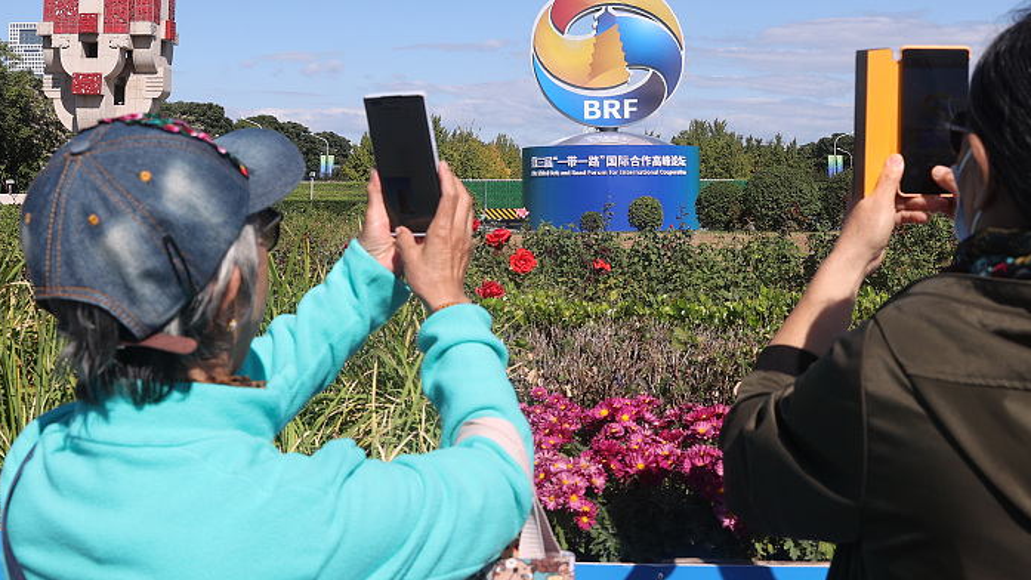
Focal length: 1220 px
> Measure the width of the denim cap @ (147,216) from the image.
7.8 inches
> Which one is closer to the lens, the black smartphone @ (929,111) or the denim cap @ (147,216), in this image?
the denim cap
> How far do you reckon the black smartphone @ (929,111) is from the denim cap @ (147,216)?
31.0 inches
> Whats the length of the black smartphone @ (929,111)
6.3 inches
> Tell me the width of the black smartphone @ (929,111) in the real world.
2.7 inches
